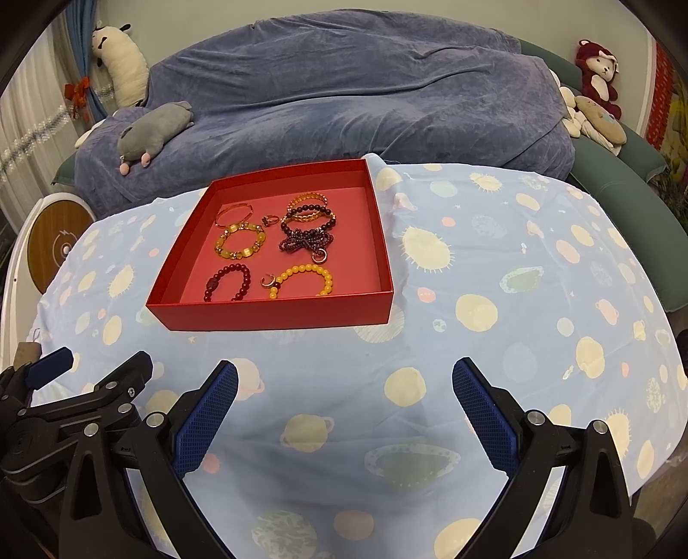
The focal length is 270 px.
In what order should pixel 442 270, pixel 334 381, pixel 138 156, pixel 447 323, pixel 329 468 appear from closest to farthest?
1. pixel 329 468
2. pixel 334 381
3. pixel 447 323
4. pixel 442 270
5. pixel 138 156

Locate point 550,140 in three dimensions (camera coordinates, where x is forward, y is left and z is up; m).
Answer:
(0.709, -0.830, 0.601)

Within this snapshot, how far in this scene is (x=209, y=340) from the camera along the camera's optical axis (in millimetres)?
243

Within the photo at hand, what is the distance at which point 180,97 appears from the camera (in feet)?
3.152

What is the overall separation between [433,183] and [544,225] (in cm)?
19.4

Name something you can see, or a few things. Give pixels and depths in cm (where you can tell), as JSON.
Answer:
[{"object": "light blue cloth", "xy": [516, 275], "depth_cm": 26.8}, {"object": "grey plush toy", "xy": [150, 131], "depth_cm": 72.4}, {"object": "yellow bead bracelet", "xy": [303, 279]}, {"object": "blue-grey blanket", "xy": [344, 99], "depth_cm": 88.4}, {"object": "yellow stone bracelet", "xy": [240, 244]}, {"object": "purple bead strand", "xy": [307, 241]}]

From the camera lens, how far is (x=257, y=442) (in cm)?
18.3

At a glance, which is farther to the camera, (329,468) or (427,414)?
(427,414)

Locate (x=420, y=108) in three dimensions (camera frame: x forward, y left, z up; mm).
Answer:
(829, -291, 701)

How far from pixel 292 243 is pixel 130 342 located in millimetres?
243

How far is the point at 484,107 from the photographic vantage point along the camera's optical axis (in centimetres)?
77.0

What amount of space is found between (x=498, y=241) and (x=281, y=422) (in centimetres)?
32.2

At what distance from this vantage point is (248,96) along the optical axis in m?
0.950

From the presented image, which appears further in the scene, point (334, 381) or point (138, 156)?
point (138, 156)

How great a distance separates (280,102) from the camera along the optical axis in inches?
37.67

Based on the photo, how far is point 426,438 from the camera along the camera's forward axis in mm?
178

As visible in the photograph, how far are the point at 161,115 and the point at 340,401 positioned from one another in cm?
131.5

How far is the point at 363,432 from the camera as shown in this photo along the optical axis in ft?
0.611
